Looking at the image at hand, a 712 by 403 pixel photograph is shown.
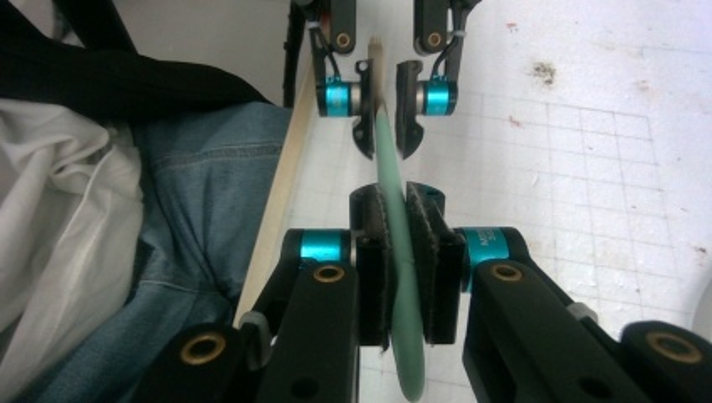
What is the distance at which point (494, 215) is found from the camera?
0.759 feet

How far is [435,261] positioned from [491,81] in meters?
0.243

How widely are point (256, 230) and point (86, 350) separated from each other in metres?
0.143

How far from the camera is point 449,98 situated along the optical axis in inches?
5.96

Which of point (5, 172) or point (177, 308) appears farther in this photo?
point (177, 308)

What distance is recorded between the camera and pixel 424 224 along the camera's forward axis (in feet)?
0.261

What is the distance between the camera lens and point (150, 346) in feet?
0.898

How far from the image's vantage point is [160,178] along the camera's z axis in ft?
1.027

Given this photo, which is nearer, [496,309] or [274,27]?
[496,309]

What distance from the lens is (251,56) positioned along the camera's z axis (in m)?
1.150

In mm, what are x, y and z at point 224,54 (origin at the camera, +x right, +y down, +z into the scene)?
(-420, -463, 1154)

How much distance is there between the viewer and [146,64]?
0.291 m

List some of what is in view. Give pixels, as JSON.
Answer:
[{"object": "flat green blade", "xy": [393, 168]}]

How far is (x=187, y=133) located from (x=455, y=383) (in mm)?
298

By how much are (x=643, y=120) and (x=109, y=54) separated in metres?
0.391

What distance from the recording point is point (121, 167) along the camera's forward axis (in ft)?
0.862

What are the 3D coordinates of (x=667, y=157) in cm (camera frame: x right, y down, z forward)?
(21.3, -3.0, 24.8)

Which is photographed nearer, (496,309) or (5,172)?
(496,309)
